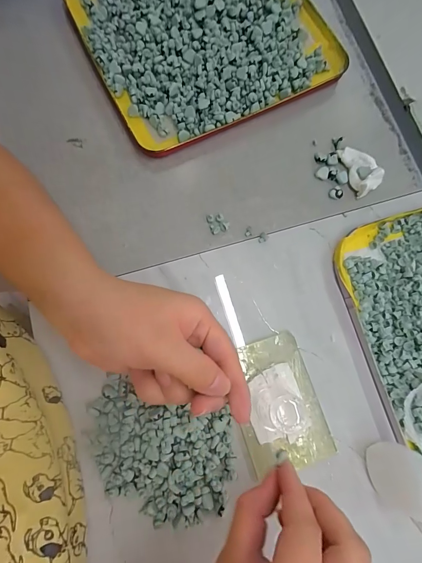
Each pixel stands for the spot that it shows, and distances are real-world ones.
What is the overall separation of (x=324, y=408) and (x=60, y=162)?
0.343 meters

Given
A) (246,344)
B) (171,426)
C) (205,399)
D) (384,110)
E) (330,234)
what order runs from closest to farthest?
(205,399) → (171,426) → (246,344) → (330,234) → (384,110)

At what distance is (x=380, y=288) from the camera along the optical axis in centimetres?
29.7

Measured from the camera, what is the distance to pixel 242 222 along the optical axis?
315mm

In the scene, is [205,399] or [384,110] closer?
[205,399]

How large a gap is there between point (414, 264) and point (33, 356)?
0.343 meters

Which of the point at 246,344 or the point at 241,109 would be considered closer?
the point at 246,344

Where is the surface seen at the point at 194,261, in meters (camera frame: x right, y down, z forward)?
(-0.016, -0.018, 0.305)

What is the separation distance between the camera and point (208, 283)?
0.299m

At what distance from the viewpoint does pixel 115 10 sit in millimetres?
358

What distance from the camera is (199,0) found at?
34.6cm

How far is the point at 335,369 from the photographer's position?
282 mm

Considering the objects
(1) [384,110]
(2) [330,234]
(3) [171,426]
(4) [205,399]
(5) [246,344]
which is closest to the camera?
(4) [205,399]

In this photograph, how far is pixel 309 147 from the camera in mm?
336

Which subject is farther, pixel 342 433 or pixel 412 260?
pixel 412 260

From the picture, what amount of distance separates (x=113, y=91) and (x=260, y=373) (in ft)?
1.037

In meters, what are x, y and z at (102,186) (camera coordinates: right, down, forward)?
(-0.106, -0.092, 0.314)

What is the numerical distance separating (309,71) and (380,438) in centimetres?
35.9

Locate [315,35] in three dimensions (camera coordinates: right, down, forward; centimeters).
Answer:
(11.1, -26.2, 35.7)

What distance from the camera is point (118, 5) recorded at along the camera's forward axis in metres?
0.360

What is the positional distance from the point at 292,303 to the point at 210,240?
3.81 inches

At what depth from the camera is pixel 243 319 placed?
29.1 cm

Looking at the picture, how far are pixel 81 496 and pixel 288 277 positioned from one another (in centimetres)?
24.7
